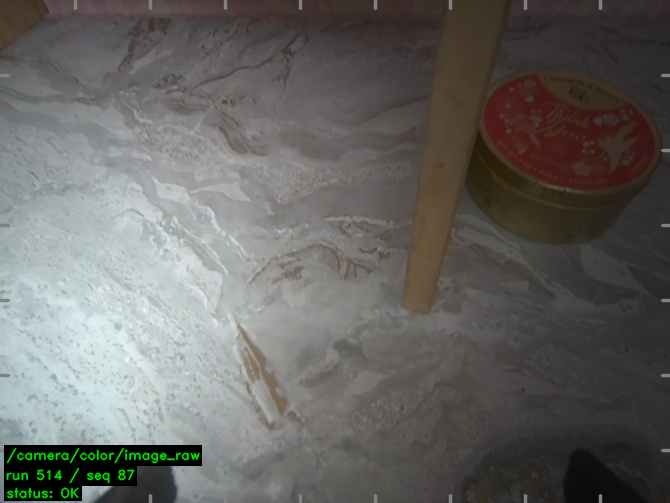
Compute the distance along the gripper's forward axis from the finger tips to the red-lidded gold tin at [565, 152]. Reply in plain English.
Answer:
14.6 cm more.
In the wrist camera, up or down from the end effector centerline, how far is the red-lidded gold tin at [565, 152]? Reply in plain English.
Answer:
A correction of 3.6 cm up.
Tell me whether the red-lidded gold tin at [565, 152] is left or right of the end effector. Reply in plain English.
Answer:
Right!
